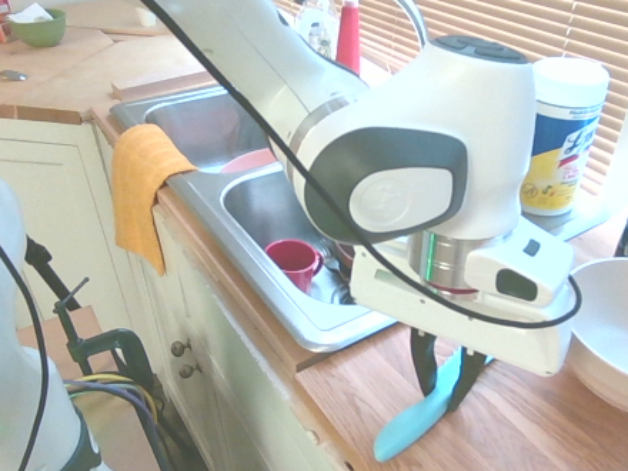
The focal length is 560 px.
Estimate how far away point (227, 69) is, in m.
0.411
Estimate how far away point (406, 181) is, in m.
0.354
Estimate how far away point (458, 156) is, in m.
0.360
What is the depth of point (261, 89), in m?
0.428
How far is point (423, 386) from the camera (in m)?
0.558
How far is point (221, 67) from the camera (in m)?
0.410
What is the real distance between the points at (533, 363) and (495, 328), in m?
0.040
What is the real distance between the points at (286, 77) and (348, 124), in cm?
10.3
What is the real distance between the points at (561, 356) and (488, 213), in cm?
13.1
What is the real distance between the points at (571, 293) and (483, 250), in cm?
8.7
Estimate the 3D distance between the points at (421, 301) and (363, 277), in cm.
6.1
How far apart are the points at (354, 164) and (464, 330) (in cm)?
21.0
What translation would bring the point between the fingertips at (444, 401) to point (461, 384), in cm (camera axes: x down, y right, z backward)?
-2.7, 0.8, 4.0
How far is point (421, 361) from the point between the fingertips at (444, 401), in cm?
5.8
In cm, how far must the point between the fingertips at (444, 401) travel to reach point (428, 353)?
6.9
